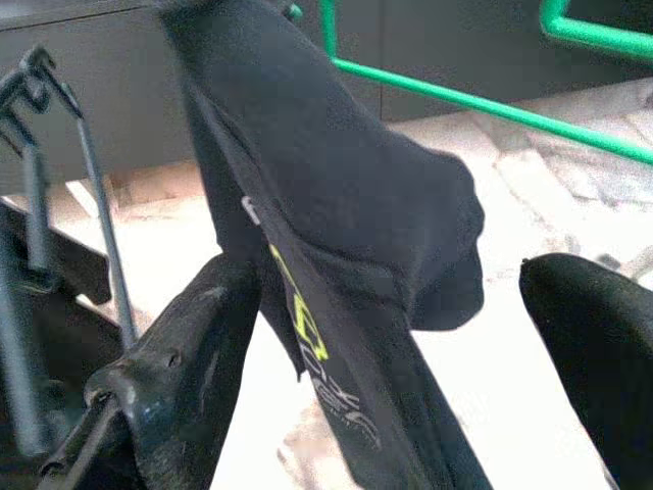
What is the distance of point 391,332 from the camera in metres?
0.11

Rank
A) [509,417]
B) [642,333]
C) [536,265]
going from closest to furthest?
1. [642,333]
2. [536,265]
3. [509,417]

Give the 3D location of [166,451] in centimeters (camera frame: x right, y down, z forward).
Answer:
(-2.4, 3.1, 6.1)

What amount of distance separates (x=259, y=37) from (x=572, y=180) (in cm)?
120.2

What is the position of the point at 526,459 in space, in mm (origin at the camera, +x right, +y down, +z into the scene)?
(354, 388, 724)

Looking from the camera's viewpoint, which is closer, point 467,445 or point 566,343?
point 566,343

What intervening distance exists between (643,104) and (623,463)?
154.7 cm

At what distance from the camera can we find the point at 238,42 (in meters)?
0.11

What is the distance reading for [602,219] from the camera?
3.313 feet

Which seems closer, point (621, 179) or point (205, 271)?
point (205, 271)

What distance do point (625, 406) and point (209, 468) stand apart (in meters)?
0.07

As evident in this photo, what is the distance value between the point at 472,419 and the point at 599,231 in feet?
1.88

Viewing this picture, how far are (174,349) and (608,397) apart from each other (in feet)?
0.25

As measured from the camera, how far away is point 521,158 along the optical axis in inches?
45.61

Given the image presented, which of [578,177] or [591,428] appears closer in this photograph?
[591,428]

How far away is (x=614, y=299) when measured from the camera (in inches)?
2.89

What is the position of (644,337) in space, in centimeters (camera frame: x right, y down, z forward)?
(5.1, 1.6, 6.6)

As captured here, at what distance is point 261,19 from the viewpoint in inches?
4.21

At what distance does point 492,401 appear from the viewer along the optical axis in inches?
31.02

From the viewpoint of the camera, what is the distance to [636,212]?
3.327ft

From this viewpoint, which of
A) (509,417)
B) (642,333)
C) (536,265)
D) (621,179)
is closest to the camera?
(642,333)

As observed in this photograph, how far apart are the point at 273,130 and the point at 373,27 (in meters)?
0.73

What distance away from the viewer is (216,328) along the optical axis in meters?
0.07
